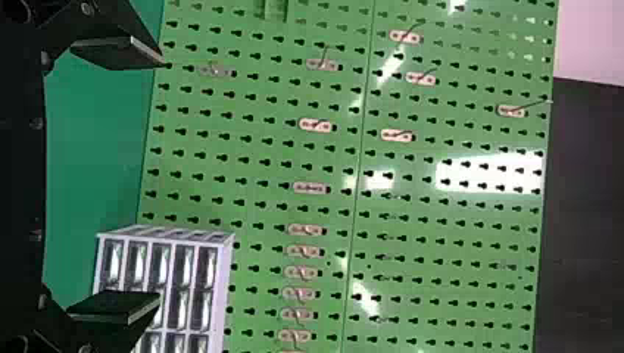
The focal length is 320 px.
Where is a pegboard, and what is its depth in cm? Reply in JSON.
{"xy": [427, 209], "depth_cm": 78.4}
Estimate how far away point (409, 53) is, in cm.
79.1
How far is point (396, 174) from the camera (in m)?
0.777
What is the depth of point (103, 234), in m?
0.565
